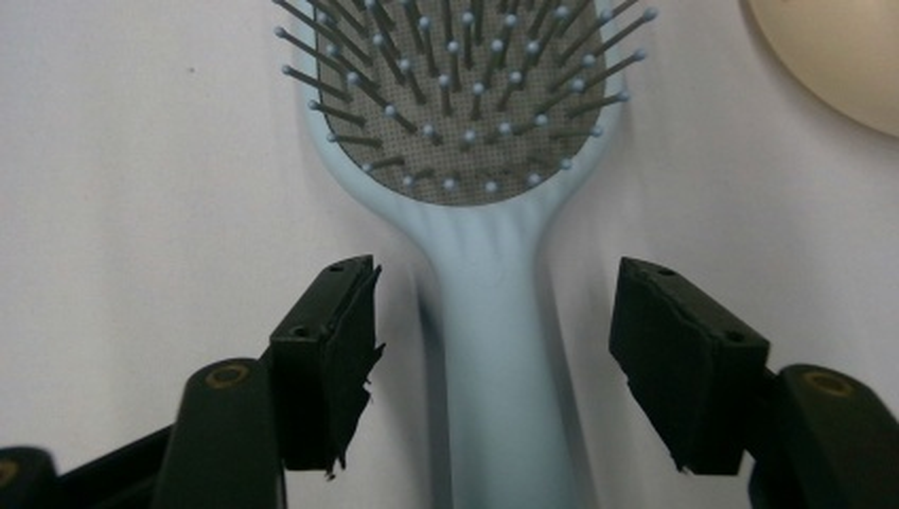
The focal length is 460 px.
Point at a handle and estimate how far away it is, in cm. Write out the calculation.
Location: (514, 471)
Edges: (447, 387), (551, 379)
Span in the image = sqrt((551 - 447)**2 + (387 - 379)**2) = 104 px
Actual span ~ 1.9 cm
Distance = focal length * actual span / span in the image = 460 * 1.9 / 104 = 8.4 cm
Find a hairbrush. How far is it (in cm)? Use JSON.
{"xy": [467, 94], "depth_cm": 8.3}
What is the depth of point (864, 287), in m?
0.112
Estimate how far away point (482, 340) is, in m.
0.085
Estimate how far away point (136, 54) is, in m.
0.120
